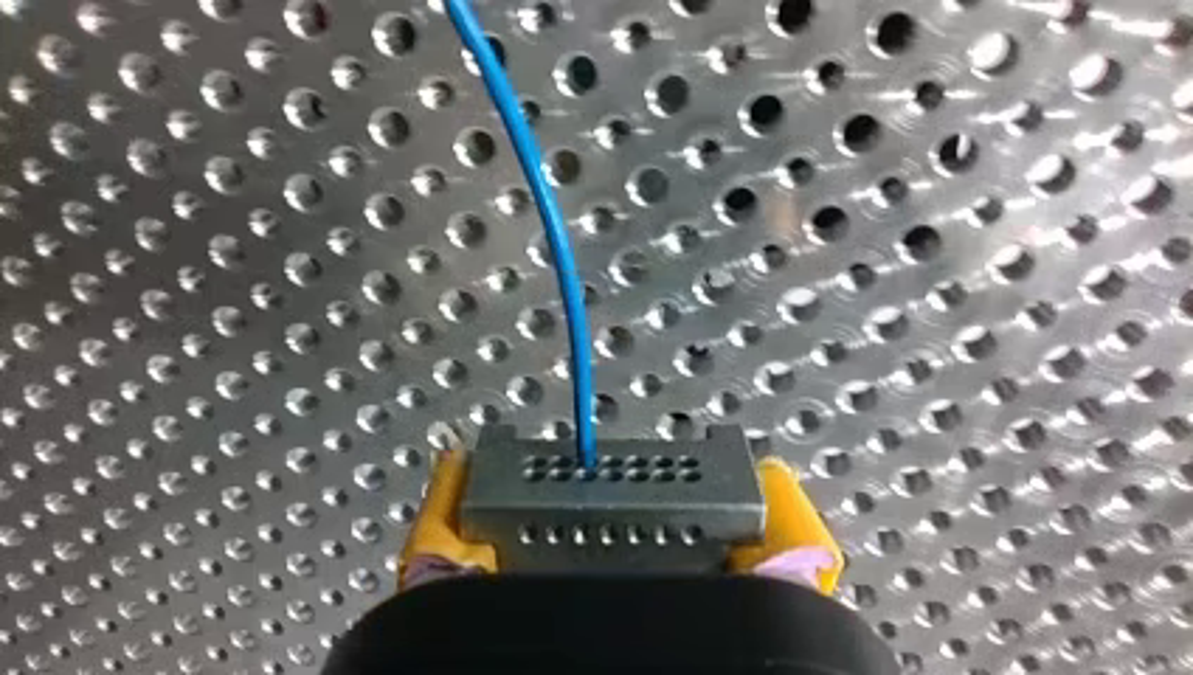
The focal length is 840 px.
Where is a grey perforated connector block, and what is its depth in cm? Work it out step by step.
Position in the image: (651, 513)
Opposite edges: (465, 497), (761, 497)
Size in the image = 761 - 465 = 296 px
True size ≈ 4.0 cm
Distance from the camera = focal length * true size / size in the image = 840 * 4.0 / 296 = 11.4 cm
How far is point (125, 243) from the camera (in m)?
0.22
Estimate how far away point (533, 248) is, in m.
0.20
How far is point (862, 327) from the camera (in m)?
0.20
